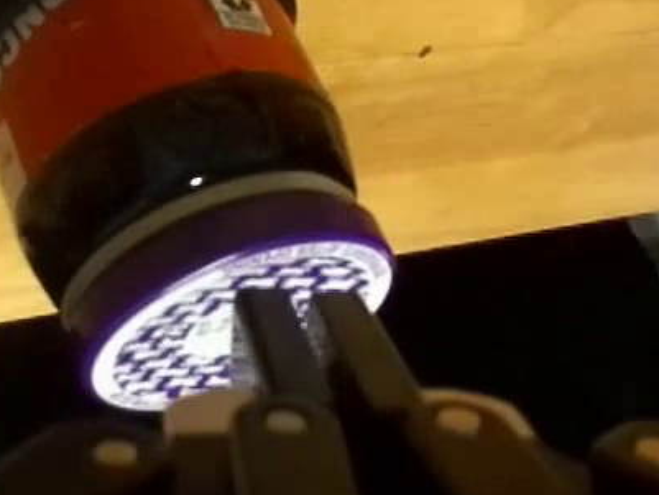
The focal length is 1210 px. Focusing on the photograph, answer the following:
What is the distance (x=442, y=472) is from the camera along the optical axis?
0.416 feet

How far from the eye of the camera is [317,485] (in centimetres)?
11.8

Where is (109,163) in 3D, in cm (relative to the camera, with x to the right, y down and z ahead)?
(-4.0, -1.5, 21.7)

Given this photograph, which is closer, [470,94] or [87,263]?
[87,263]

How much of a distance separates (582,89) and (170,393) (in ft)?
1.037

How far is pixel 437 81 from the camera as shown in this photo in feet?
1.526

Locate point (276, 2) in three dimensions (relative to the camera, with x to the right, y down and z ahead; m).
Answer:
(-0.011, -0.051, 0.251)

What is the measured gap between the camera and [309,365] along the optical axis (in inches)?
5.78

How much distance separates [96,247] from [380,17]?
0.219m

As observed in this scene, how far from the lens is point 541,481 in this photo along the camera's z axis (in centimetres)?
12.4

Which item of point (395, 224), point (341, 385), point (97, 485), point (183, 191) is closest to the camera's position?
point (97, 485)

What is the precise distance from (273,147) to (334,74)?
0.213 metres

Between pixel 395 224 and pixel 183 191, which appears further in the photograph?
pixel 395 224

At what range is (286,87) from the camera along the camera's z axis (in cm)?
23.1

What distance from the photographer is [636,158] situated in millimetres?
603

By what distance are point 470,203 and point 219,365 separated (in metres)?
0.338

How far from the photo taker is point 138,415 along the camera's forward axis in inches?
10.22

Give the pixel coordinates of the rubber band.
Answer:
(183, 208)
